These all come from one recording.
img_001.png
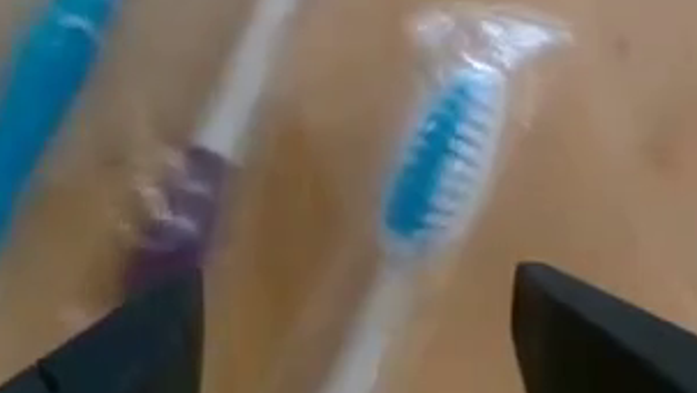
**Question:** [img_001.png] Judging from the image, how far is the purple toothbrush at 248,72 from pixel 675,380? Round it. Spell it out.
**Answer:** three inches

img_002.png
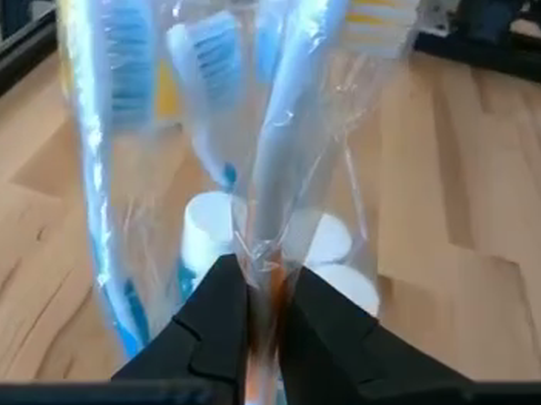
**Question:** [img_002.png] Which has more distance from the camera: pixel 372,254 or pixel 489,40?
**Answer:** pixel 489,40

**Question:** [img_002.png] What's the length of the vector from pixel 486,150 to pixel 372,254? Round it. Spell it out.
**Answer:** seven inches

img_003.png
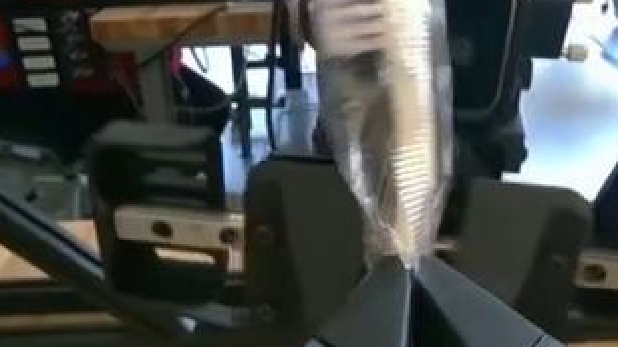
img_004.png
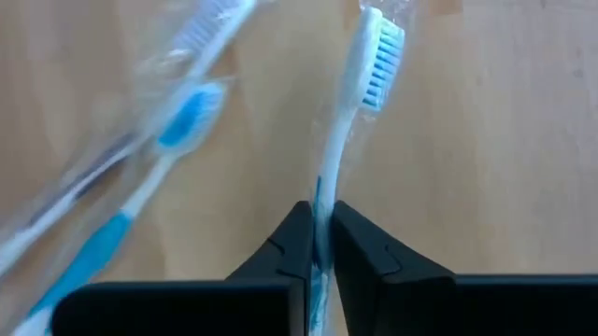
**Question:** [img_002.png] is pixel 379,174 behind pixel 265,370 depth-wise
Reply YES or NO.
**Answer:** YES

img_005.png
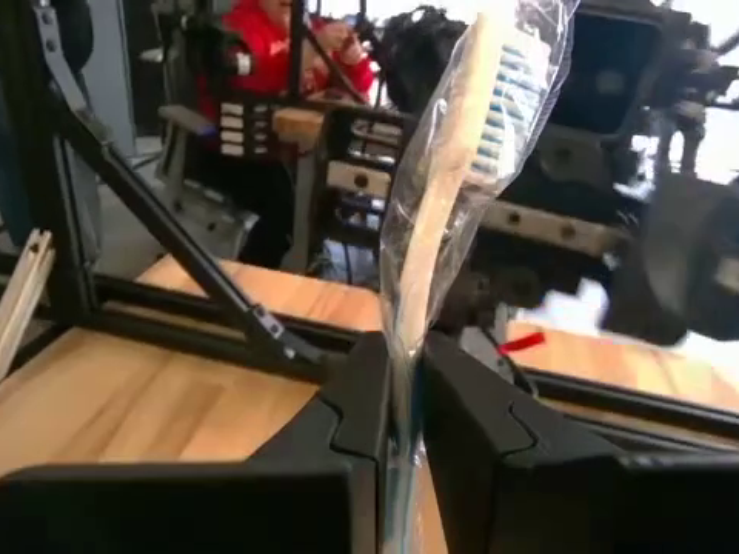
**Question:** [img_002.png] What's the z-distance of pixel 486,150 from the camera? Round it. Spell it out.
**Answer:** eighteen inches

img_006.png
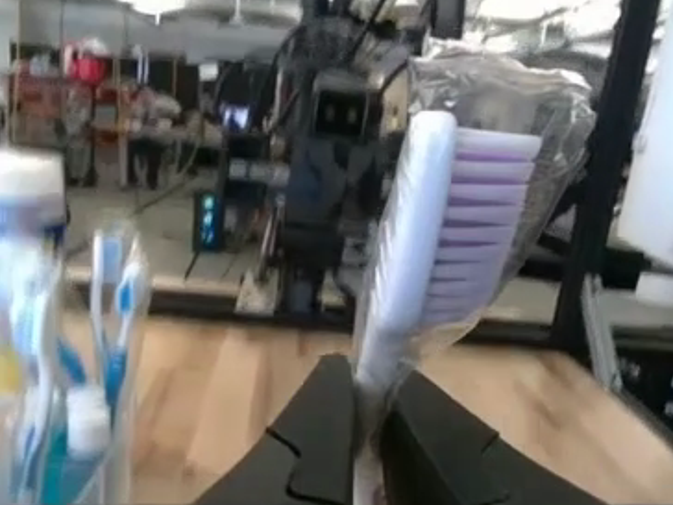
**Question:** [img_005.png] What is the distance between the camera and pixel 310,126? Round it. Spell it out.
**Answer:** fifty-six inches

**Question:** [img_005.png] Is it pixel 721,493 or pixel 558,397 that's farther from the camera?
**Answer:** pixel 558,397

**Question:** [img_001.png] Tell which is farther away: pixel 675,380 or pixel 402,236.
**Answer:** pixel 402,236

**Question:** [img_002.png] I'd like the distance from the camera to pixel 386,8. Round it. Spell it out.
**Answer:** three inches

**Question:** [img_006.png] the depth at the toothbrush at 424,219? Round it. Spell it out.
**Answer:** three inches

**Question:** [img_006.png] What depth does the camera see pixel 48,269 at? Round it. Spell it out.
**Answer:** nine inches

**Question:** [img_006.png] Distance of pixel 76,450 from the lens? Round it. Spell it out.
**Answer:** nine inches

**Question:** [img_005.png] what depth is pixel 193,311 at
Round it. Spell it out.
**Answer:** twenty-one inches

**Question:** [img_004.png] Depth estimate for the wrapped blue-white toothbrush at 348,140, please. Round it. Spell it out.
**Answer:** five inches

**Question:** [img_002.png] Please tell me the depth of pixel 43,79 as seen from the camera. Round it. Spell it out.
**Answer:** sixteen inches

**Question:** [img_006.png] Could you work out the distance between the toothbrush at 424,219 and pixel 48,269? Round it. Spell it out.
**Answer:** eight inches

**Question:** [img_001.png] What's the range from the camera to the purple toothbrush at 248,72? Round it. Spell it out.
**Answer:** five inches

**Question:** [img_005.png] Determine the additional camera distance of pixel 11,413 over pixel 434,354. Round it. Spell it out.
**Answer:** twelve inches

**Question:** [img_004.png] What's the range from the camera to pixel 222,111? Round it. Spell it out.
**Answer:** five inches

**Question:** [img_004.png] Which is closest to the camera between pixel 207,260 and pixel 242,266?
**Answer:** pixel 242,266

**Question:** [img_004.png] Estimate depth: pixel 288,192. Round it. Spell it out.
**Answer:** five inches

